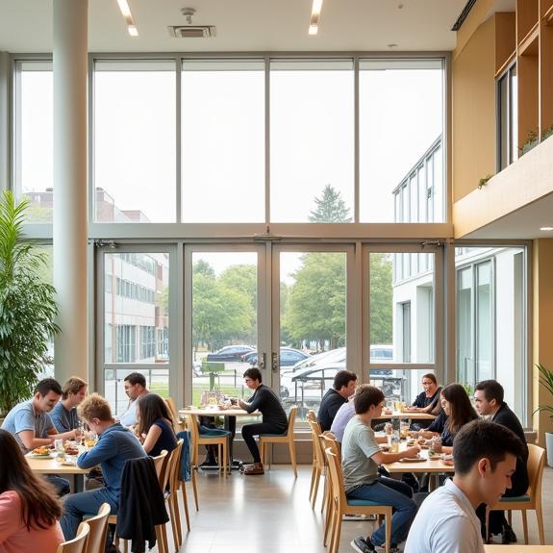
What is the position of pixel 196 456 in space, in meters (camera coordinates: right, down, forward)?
(-0.96, 2.16, 9.14)

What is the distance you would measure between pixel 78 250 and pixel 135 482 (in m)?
4.62

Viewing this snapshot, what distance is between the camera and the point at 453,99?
36.5ft

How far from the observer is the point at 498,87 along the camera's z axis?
31.3 ft

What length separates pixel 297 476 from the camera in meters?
9.18

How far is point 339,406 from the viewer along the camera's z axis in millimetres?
7438

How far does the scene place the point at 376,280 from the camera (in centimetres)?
1086

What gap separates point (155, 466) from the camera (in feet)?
15.9

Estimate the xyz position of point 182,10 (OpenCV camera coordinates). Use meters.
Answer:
(-1.15, -3.22, 9.70)

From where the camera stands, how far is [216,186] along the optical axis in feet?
36.1

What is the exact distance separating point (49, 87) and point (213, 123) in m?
2.41

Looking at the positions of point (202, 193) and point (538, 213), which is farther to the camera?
point (202, 193)

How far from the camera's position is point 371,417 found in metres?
5.49

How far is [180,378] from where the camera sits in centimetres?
1076

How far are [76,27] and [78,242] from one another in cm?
232

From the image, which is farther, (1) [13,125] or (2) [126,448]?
(1) [13,125]

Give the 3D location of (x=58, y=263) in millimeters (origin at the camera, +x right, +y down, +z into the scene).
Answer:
(-2475, -135, 8778)

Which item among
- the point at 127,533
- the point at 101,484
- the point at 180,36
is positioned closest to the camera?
the point at 127,533

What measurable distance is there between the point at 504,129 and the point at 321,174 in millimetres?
2649

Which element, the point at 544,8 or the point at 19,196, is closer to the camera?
the point at 544,8

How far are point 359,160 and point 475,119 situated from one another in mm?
1632

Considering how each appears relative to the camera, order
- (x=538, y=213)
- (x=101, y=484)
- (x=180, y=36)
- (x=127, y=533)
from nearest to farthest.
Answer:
1. (x=127, y=533)
2. (x=101, y=484)
3. (x=538, y=213)
4. (x=180, y=36)

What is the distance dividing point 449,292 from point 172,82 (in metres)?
4.90
